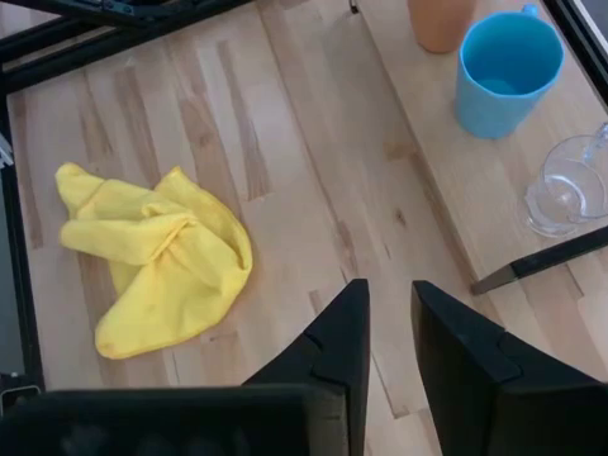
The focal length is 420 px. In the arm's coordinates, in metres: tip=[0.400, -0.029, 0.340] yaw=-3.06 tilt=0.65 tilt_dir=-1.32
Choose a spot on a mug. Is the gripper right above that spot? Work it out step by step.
Mug: pixel (506, 70)
Spot straight below the gripper: (411, 335)
Error right in the picture ≈ 0.106 m
Error up in the picture ≈ 0.264 m
Picture right, in the arm's axes = (cos(yaw), sin(yaw)) = (cos(-3.06), sin(-3.06)) = (-0.997, -0.082)
Picture up, in the arm's axes = (-sin(yaw), cos(yaw)) = (0.082, -0.997)
Move = error right × picture right + error up × picture up = 0.106 × (-0.997, -0.082) + 0.264 × (0.082, -0.997) = (-0.084, -0.272) m
Target = tip + move = (0.400, -0.029) + (-0.084, -0.272) = (0.316, -0.301) m
Length of the move = √((-0.084)² + (-0.272)²) = 0.285 m
Lined up (within 0.02 m)? 0.285 ≥ 0.02, so no
